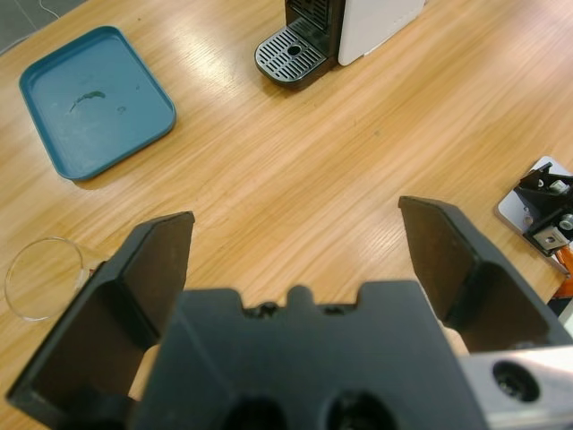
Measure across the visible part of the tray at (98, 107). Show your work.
Actual span: about 17.2 cm
Opposite edges: (39, 133), (148, 70)
Span in the image = sqrt((148 - 39)^2 + (133 - 70)^2) = 126 px
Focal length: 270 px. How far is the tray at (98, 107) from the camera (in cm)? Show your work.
Distance from the camera = focal length * actual span / span in the image = 270 * 17.2 / 126 = 36.9 cm
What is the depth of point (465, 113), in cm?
35.9
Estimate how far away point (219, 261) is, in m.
0.310
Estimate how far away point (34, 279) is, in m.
0.308
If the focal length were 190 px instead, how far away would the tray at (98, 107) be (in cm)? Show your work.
Distance from the camera = focal length * actual span / span in the image = 190 * 17.2 / 126 = 25.9 cm
